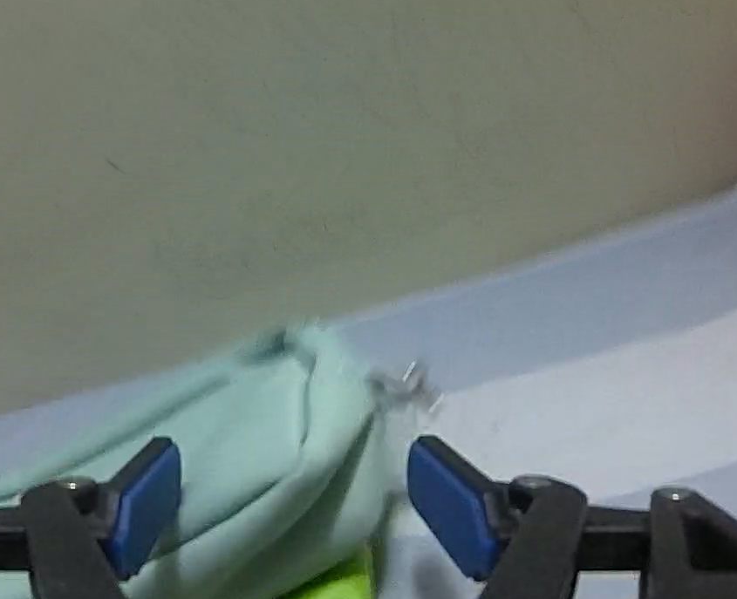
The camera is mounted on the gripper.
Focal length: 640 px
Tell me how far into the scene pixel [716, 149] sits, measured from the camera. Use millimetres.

235mm

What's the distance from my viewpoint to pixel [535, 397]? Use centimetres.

22.4cm

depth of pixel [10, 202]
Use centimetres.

25.8cm

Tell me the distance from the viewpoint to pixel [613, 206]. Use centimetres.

25.3cm

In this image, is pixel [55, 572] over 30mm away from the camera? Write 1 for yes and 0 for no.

1

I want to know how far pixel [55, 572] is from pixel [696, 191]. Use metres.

0.263m

